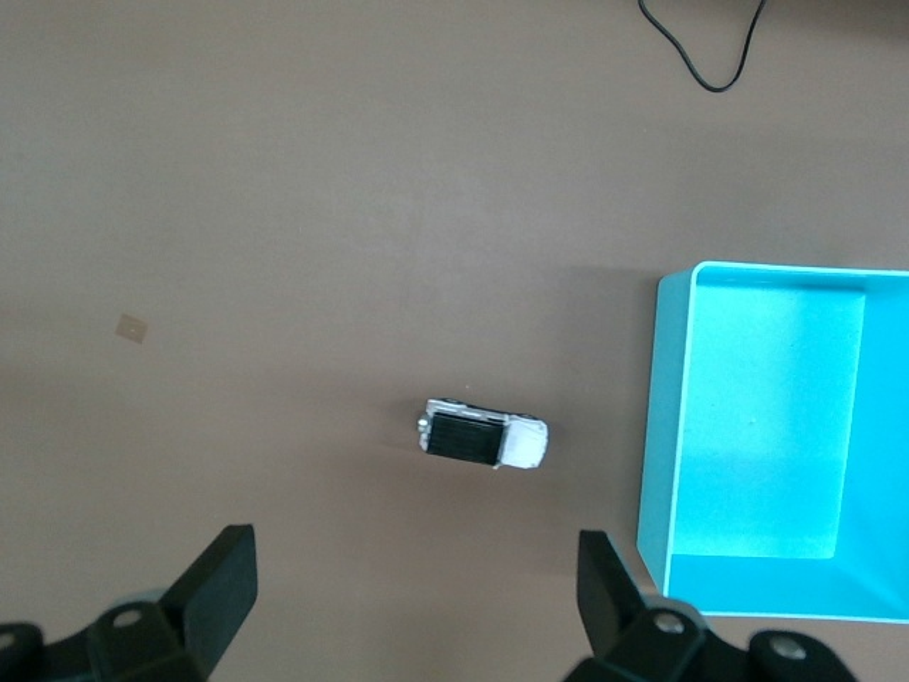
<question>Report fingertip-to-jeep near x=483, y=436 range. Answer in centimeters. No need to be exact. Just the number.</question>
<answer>36</answer>
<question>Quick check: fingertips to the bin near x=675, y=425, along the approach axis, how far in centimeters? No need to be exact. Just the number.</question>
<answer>32</answer>
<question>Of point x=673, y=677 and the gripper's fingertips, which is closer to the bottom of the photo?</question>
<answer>point x=673, y=677</answer>
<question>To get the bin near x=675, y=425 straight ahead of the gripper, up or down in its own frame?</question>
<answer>down</answer>
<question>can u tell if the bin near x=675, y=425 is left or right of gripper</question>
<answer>right</answer>
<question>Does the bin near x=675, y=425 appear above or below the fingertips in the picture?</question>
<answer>above</answer>
